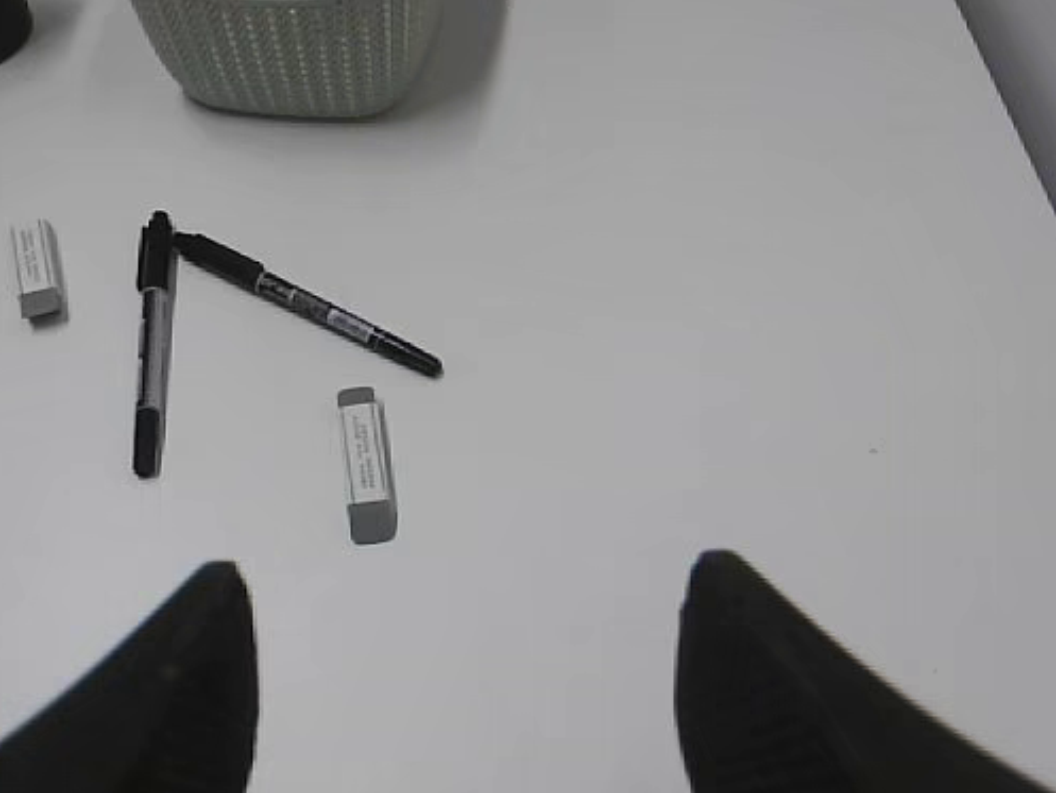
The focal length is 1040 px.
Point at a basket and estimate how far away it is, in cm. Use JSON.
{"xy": [338, 52], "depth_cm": 48.1}
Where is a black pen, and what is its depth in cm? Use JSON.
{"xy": [202, 251], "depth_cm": 46.3}
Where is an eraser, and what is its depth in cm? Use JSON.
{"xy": [372, 496], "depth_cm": 38.3}
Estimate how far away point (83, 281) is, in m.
0.461
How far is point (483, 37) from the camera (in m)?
0.563
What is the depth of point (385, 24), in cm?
47.3
